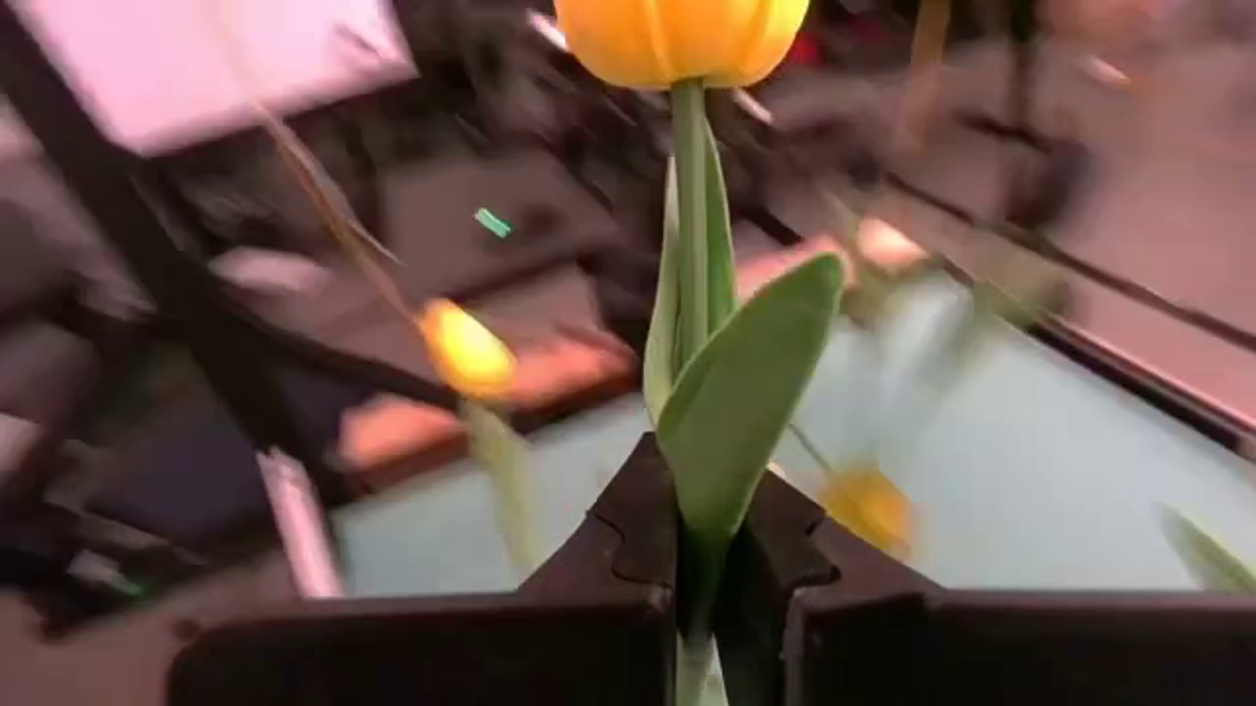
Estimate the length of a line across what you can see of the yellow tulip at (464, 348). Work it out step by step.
True span: about 3.2 cm
Endpoints: (441, 376), (484, 327)
Span in the image = sqrt((484 - 441)^2 + (376 - 327)^2) = 65 px
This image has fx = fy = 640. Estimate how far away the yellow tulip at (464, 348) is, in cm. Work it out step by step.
Distance from the camera = focal length * true span / span in the image = 640 * 3.2 / 65 = 31.5 cm
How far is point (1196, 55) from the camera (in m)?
3.38
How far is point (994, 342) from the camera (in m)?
0.67
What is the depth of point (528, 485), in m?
0.63
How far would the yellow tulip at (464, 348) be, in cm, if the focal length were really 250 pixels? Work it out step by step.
Distance from the camera = focal length * true span / span in the image = 250 * 3.2 / 65 = 12.3 cm
